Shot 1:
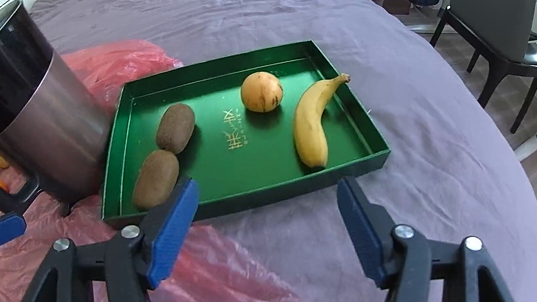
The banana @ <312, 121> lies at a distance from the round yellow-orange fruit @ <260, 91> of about 0.073 meters.
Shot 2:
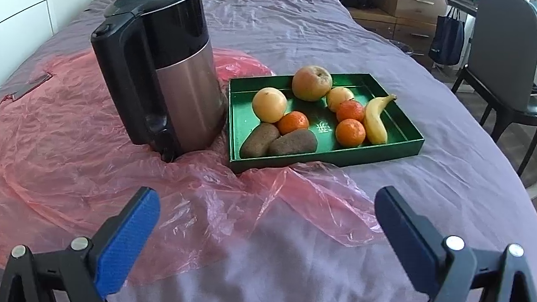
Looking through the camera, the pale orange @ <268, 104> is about 0.369 meters away.
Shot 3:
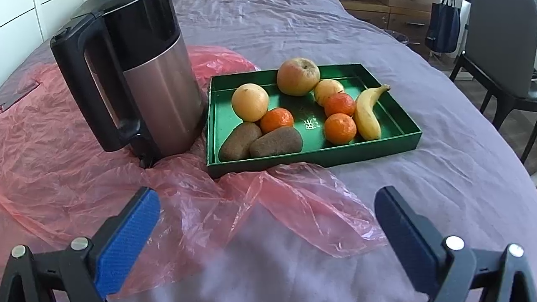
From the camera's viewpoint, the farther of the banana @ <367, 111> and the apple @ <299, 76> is the apple.
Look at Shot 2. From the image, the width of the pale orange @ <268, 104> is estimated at 0.050 meters.
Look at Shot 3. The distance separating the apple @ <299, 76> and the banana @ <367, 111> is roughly 0.125 meters.
